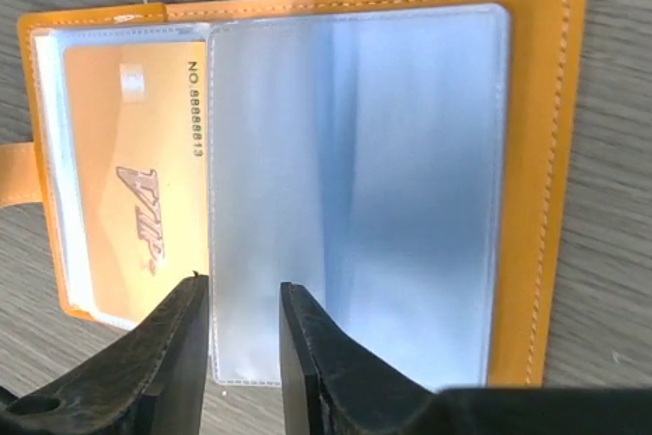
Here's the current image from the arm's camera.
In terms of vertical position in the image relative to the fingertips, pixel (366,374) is further down.
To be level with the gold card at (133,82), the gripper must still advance 2 in.
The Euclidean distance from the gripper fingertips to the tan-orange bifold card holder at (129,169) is 2 in.
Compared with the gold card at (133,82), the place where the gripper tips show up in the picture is lower.
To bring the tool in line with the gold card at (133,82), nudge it left.
